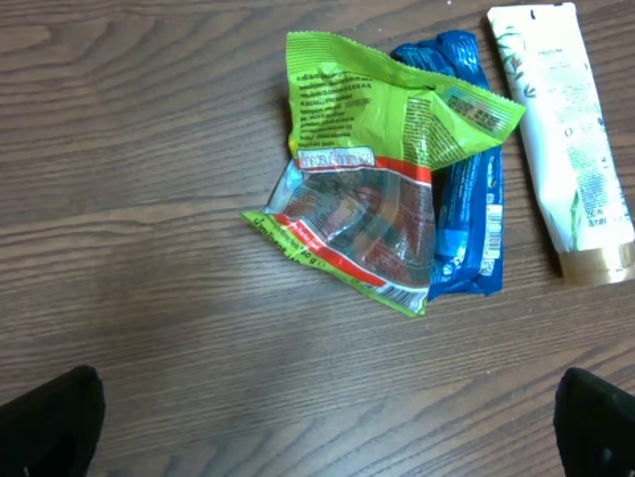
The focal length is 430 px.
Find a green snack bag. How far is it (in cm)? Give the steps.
Pixel: (381, 199)
Edges: (314, 267), (408, 66)
Size in pixels = √((408 − 314)² + (267 − 66)²) = 222 px
Real size ≈ 12.8 cm
Depth = focal length × real size ÷ size in pixels = 430 × 12.8 ÷ 222 = 24.8 cm
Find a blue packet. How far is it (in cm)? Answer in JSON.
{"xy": [468, 199], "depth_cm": 27.8}
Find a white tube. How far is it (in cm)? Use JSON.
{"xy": [566, 133], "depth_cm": 29.8}
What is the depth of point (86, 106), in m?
0.274
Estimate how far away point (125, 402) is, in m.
0.272
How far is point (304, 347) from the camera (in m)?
0.293
